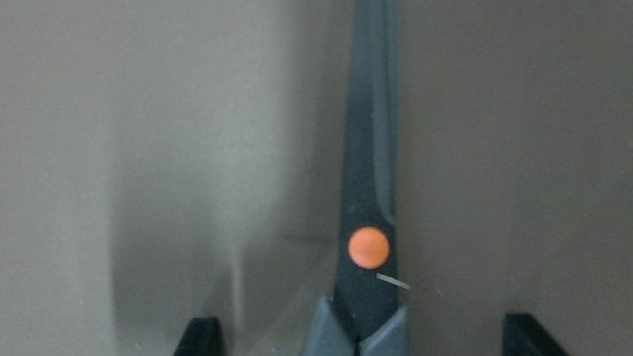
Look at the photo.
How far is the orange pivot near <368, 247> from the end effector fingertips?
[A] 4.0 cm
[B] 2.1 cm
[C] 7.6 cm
A
